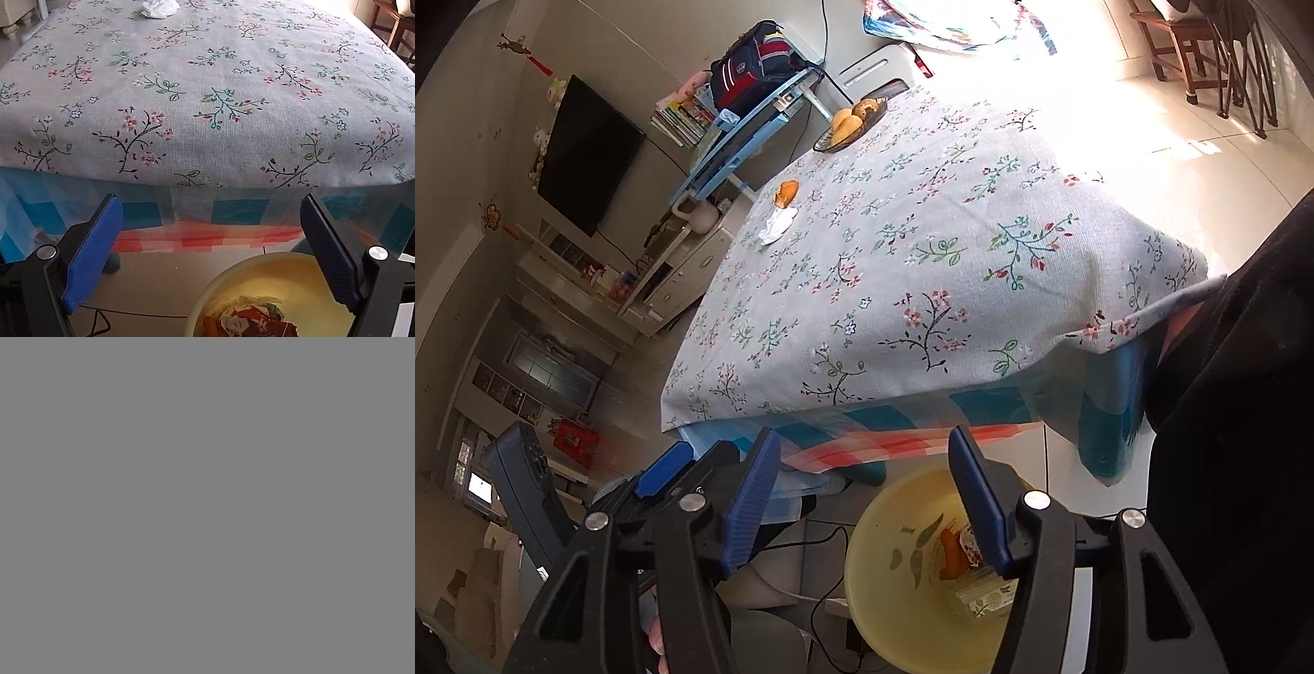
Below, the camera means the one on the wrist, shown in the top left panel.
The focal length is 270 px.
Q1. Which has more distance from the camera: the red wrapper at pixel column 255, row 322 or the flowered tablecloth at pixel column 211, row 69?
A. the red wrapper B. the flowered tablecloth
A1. A. the red wrapper

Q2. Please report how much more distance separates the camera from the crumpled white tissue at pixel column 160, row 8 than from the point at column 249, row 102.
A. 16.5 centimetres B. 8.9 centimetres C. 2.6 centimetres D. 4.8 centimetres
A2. B. 8.9 centimetres

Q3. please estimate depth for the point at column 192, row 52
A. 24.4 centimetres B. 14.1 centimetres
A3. A. 24.4 centimetres

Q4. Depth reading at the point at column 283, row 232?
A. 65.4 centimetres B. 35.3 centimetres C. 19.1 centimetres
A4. B. 35.3 centimetres

